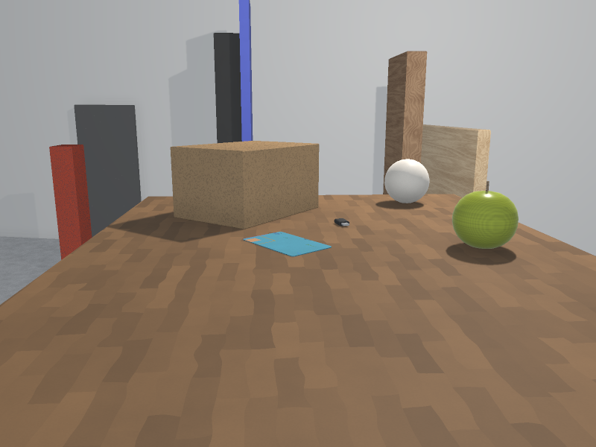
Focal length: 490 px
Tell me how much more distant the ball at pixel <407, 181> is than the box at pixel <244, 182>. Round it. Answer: 14 cm.
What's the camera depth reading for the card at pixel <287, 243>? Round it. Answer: 52 cm.
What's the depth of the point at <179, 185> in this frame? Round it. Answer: 63 cm.
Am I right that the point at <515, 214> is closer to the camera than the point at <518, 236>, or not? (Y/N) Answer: Y.
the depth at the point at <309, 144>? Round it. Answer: 68 cm.
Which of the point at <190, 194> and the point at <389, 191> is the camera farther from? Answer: The point at <389, 191>.
